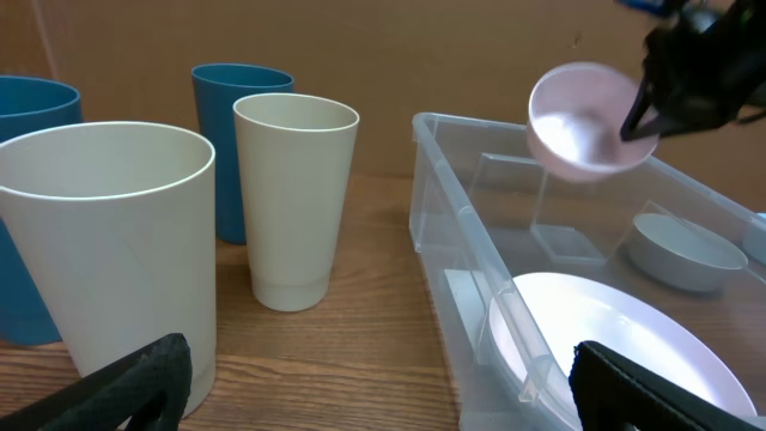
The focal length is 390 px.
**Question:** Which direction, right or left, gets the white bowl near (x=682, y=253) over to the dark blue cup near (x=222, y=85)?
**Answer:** Left.

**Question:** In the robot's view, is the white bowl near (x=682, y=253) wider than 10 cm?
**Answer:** No.

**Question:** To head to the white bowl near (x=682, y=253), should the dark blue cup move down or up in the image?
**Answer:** Down.

